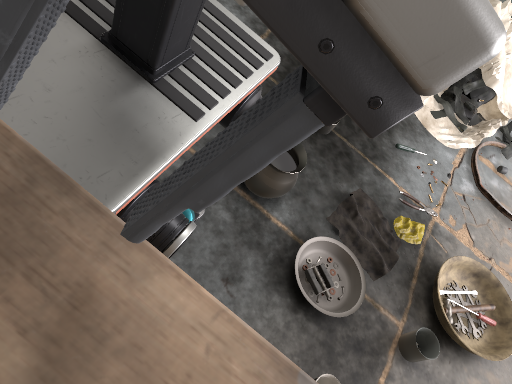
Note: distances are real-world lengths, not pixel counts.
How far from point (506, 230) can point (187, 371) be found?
2.075 metres

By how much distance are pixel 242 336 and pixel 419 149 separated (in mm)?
1881

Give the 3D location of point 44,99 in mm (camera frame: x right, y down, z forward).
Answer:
(-314, -137, 610)

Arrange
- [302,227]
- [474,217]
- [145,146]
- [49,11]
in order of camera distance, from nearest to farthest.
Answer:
[49,11]
[145,146]
[302,227]
[474,217]

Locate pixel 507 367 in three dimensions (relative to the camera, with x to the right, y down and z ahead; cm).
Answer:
(92.9, 64.8, 151.8)

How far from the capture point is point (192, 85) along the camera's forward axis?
0.739 meters

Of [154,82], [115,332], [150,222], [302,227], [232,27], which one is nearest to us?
[150,222]

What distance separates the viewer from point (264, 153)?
0.526ft

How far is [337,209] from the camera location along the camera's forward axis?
1543 millimetres

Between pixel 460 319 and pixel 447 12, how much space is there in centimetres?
164.8

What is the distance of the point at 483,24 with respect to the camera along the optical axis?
0.109 meters

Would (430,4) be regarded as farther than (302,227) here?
No

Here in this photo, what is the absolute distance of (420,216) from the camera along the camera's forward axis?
171.8 cm

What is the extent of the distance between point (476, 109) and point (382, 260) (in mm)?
1287

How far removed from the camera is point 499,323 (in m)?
1.568

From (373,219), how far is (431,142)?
2.221ft

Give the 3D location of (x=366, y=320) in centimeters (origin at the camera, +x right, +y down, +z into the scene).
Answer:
(36.6, 42.6, 136.3)

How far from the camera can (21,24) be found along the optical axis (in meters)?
0.140

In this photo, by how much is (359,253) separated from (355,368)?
1.295ft

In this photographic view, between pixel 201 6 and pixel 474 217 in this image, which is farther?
pixel 474 217

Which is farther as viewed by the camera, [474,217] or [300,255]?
[474,217]

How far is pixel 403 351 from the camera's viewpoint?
52.79 inches

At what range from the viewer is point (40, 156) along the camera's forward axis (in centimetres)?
25.6
